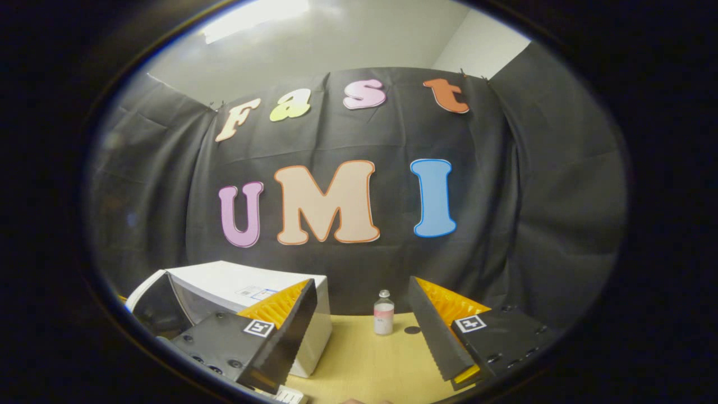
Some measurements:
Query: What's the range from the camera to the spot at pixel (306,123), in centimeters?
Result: Approx. 66.2 centimeters.
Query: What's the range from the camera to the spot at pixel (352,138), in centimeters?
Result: Approx. 62.7 centimeters.
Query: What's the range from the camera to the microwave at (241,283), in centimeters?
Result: Approx. 32.1 centimeters.
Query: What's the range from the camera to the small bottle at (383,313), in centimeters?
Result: Approx. 42.1 centimeters.
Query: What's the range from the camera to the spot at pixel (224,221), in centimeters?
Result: Approx. 65.0 centimeters.
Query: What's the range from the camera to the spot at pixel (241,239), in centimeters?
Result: Approx. 62.8 centimeters.
